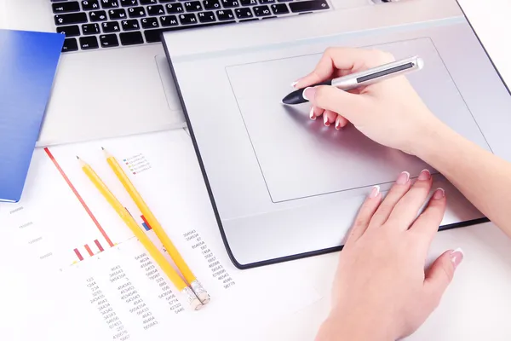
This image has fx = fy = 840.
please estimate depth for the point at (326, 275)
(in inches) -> 30.9 in
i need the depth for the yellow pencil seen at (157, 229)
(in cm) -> 78.8 cm
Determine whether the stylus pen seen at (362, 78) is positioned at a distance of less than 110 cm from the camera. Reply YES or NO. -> YES
